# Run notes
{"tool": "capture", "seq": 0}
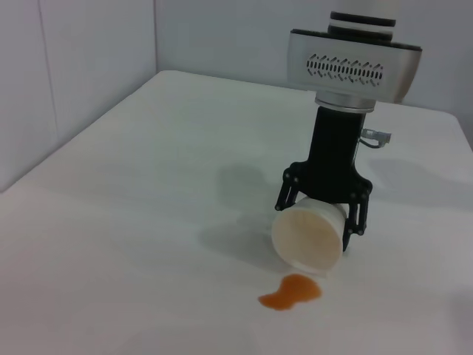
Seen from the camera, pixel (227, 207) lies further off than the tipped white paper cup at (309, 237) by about 9.9 centimetres.
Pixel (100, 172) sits 57.0 centimetres from the camera.
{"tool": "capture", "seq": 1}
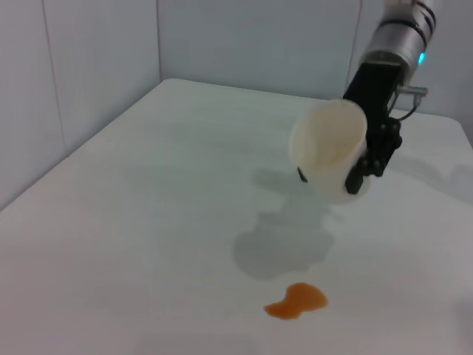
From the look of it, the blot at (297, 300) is 42.9 centimetres from the camera.
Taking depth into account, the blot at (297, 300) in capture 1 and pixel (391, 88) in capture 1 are 22.0 centimetres apart.
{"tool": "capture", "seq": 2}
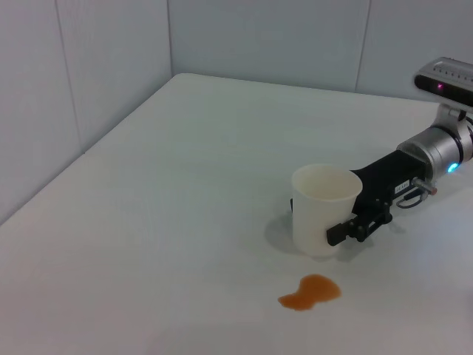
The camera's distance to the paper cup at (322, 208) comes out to 44.4 centimetres.
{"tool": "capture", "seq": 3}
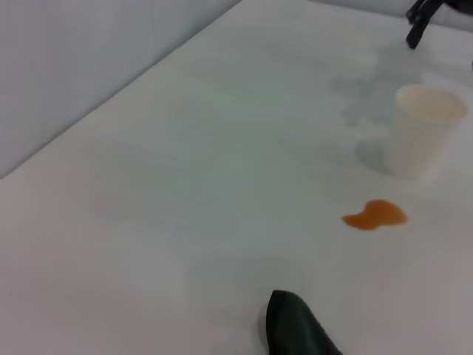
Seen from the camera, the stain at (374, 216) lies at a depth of 43.3 centimetres.
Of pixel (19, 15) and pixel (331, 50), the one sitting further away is pixel (331, 50).
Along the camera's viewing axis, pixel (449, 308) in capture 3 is 35.9 centimetres out.
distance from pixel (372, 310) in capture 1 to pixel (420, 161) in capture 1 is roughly 34.6 centimetres
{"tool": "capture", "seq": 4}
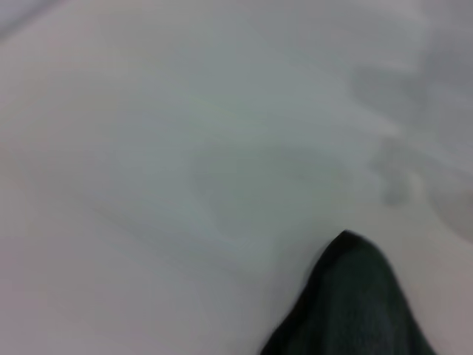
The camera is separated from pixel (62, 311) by 20.9 centimetres.
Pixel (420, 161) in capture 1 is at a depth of 69.5 centimetres.
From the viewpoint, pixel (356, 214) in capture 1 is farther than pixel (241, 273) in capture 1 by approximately 10.7 centimetres.
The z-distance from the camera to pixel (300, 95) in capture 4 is 31.7 centimetres.
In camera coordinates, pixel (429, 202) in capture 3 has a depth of 45.4 centimetres.
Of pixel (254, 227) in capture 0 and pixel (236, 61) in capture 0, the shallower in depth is pixel (254, 227) in capture 0.
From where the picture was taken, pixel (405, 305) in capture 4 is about 22.2 centimetres away.
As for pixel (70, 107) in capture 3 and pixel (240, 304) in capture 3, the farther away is pixel (70, 107) in capture 3.
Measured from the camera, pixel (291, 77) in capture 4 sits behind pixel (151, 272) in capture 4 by 10.3 centimetres.
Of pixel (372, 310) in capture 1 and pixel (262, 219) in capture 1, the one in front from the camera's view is pixel (372, 310) in capture 1.
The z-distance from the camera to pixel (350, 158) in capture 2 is 66.3 centimetres.
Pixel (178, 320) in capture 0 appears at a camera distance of 38.6 centimetres.
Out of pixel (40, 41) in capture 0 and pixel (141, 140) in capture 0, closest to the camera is pixel (40, 41) in capture 0.
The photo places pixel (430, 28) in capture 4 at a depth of 38.6 centimetres.
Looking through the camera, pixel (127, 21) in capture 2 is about 68.8 centimetres away.
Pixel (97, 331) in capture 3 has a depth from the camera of 32.4 centimetres.
